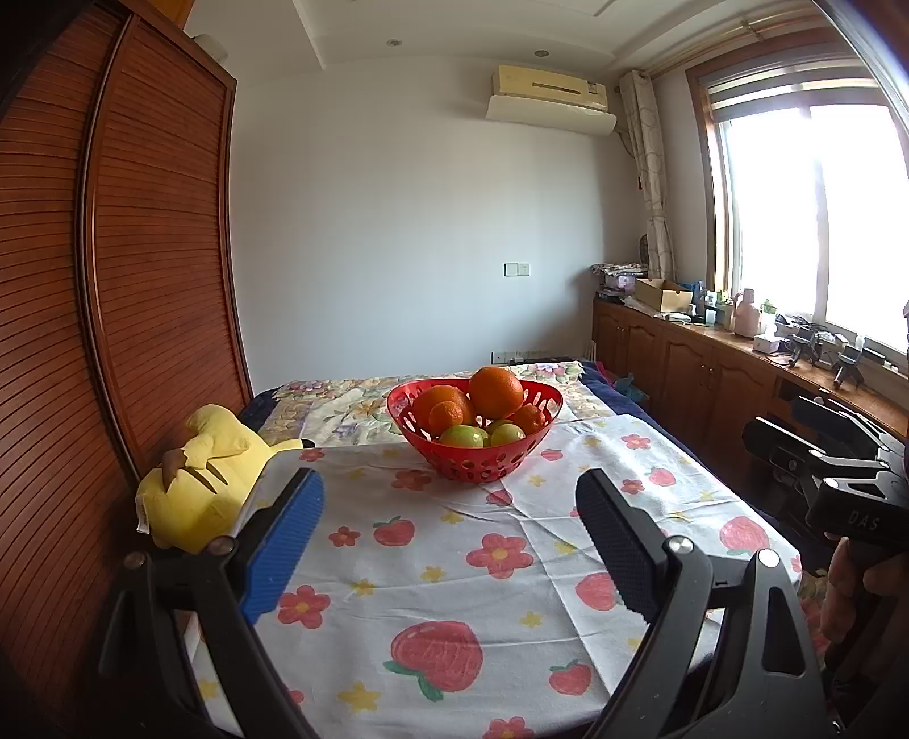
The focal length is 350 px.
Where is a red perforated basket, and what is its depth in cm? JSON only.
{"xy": [490, 463], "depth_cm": 40.8}
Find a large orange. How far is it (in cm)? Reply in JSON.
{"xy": [497, 393], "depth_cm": 51.2}
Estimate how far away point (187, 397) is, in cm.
81.4
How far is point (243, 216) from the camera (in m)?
1.803
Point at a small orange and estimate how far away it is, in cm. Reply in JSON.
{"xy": [446, 414], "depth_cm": 44.6}
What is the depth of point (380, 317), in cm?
218.3
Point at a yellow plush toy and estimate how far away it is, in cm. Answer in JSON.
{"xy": [191, 498], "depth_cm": 46.4}
